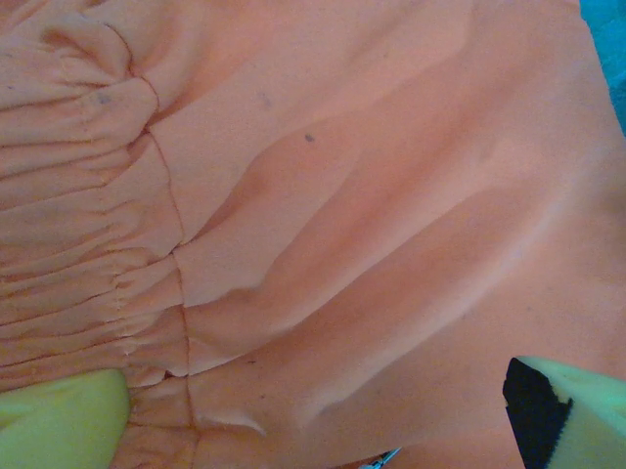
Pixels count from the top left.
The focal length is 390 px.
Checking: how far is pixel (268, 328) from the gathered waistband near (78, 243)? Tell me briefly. I get 5.9 cm.
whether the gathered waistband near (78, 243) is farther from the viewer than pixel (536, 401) Yes
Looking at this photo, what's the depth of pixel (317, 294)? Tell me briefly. I'd say 12.7 cm.
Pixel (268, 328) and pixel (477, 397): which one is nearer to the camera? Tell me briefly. pixel (268, 328)
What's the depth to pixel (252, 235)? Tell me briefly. It's roughly 11.8 cm from the lens.
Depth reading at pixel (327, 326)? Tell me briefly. Roughly 13.2 cm from the viewpoint.
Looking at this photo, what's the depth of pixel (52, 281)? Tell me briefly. That's 10.0 cm.
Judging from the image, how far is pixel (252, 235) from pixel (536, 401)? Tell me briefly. It comes to 8.3 cm.
